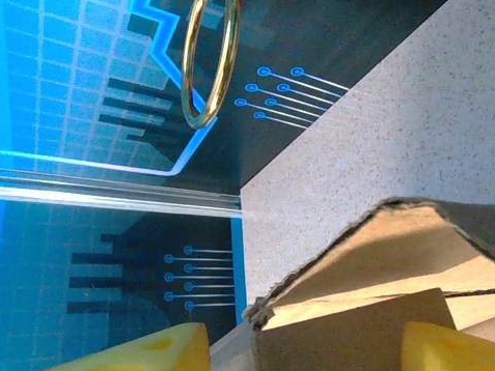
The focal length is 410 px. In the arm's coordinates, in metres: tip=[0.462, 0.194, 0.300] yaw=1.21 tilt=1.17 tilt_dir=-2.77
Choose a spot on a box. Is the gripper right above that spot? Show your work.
Box: pixel (309, 367)
Spot straight below the gripper: (334, 342)
Error right in the image ≈ -0.002 m
Error up in the image ≈ -0.006 m
Image right, in the arm's axes = (cos(yaw), sin(yaw)) = (cos(1.21), sin(1.21)) = (0.353, 0.936)
Image up, in the arm's axes = (-sin(yaw), cos(yaw)) = (-0.936, 0.353)
Move = error right × image right + error up × image up = -0.002 × (0.353, 0.936) + (-0.006) × (-0.936, 0.353) = (0.005, -0.004) m
Target = tip + move = (0.462, 0.194) + (0.005, -0.004) = (0.467, 0.190) m
Length of the move = √(0.005² + (-0.004)²) = 0.006 m
Lined up (within 0.02 m)? 0.006 < 0.02, so yes
